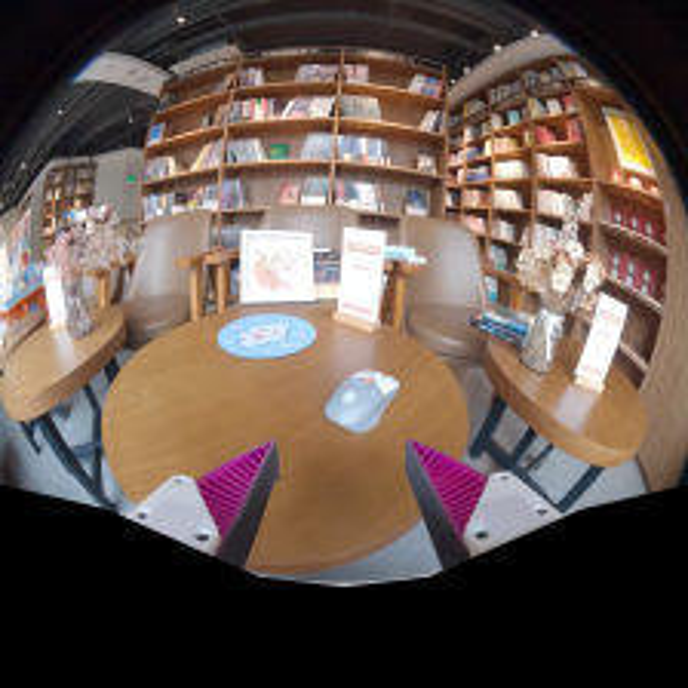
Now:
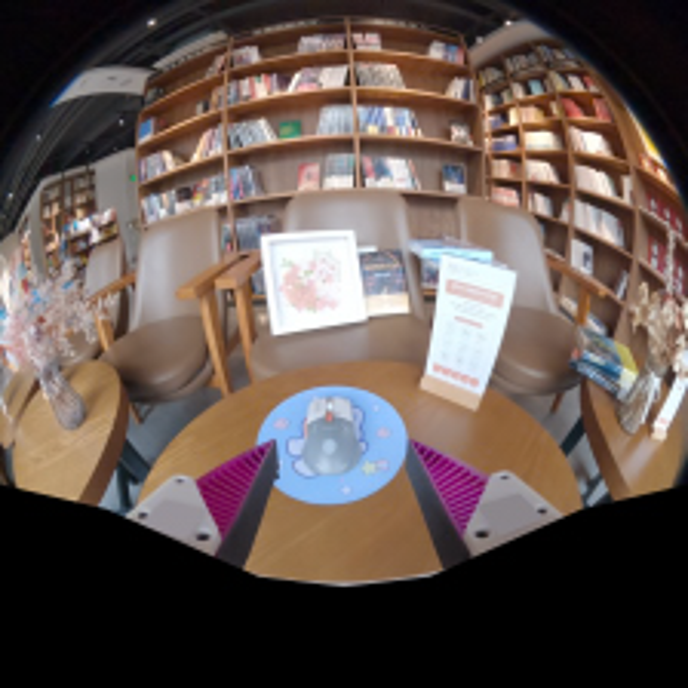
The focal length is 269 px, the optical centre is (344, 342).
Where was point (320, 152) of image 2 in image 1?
[302, 173]
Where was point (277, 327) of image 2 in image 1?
[245, 297]
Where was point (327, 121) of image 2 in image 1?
[310, 146]
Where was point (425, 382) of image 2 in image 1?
[337, 315]
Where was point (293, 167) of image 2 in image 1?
[277, 185]
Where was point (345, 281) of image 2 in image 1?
[301, 270]
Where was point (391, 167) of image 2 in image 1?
[360, 191]
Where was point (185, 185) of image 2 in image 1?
[182, 191]
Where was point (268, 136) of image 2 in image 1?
[259, 155]
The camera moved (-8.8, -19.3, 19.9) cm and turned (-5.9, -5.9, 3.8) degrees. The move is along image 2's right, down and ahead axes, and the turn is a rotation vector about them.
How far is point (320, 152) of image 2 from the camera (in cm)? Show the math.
Match in image 1: (302, 173)
Lens distortion: too large to triangulate
Depth ≈ 159.3 cm
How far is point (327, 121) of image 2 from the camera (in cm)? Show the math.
Match in image 1: (310, 146)
Lens distortion: too large to triangulate
Depth ≈ 125.8 cm
